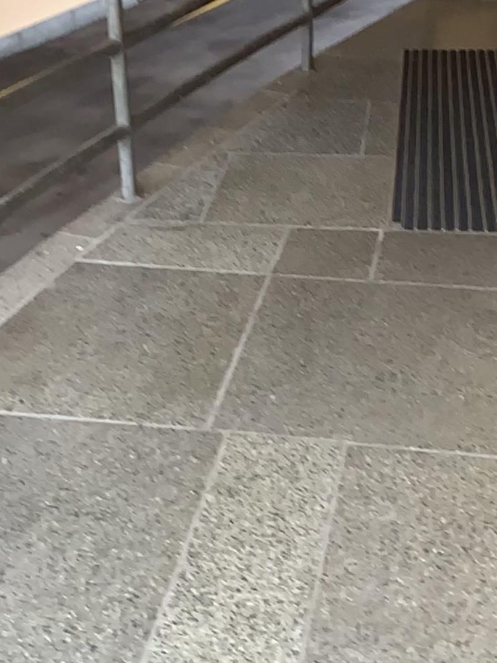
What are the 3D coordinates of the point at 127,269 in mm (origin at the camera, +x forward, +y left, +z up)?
(2899, 314, 163)

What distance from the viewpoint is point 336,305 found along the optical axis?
8.85 ft

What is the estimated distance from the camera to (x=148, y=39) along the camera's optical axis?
332cm

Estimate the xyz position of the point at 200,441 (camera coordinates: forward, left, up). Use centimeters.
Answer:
(225, 9, -22)

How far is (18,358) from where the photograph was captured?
254 cm

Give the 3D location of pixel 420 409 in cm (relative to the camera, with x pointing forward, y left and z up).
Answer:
(231, -36, -16)

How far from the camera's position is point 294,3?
4171mm

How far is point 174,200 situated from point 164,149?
11.7 inches

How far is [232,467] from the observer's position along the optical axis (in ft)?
7.13

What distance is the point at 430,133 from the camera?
12.0 feet

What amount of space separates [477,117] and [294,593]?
7.73ft

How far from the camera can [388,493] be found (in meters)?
2.09

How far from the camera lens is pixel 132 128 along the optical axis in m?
3.32

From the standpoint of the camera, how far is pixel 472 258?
288 centimetres

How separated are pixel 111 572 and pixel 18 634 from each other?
0.62 feet
